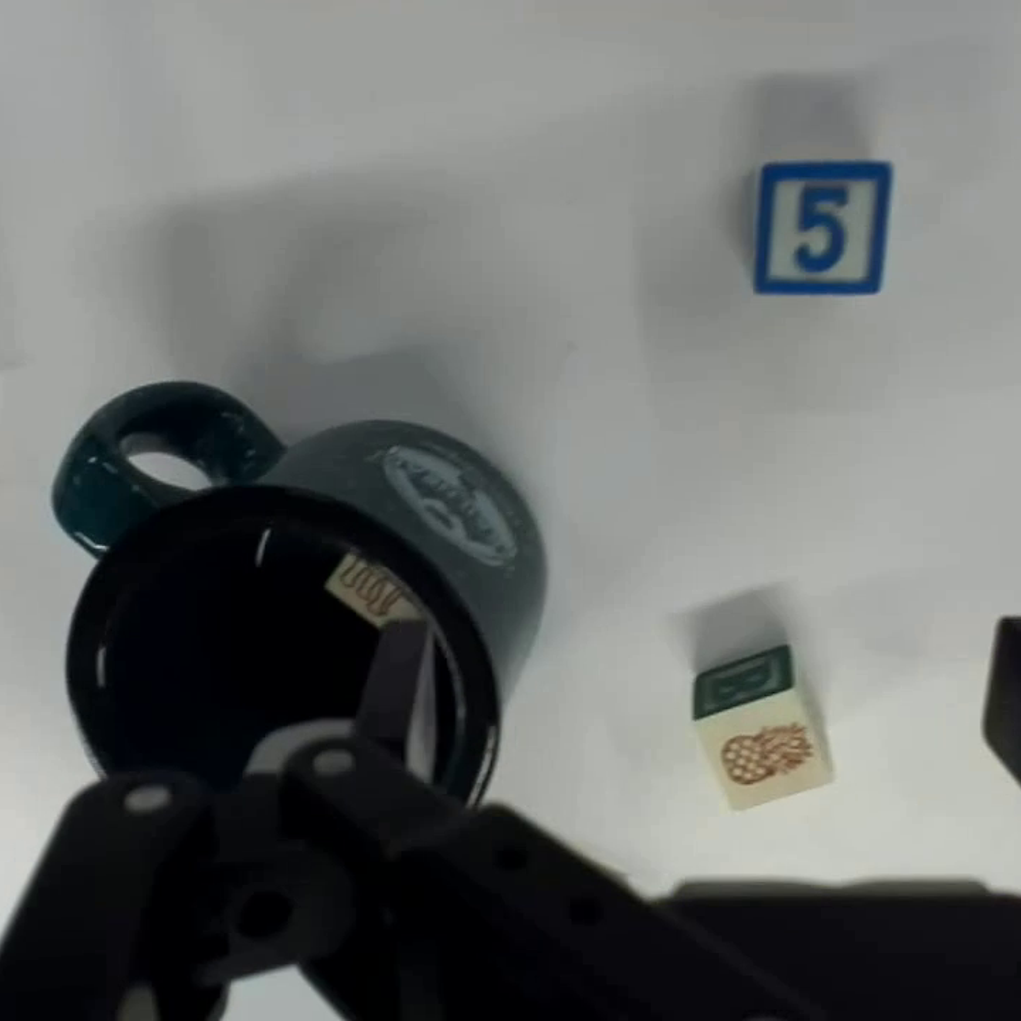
Measured from the camera, the square block at pixel (820,203) is 240 millimetres away.
To grasp the square block at pixel (820,203), the gripper must open about 29 millimetres.
From the viewpoint of this photo, the dark glossy mug is 220 millimetres away.
